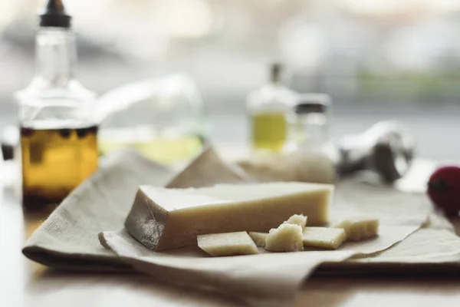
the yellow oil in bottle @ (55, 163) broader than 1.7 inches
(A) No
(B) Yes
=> (B)
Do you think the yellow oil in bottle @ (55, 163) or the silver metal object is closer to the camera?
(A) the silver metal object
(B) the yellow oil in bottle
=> (B)
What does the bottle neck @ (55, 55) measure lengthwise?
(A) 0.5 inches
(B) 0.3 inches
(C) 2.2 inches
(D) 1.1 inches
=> (C)
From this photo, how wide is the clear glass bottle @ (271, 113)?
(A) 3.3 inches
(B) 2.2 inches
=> (B)
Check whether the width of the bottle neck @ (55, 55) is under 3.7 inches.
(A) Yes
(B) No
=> (A)
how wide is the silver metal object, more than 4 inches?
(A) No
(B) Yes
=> (A)
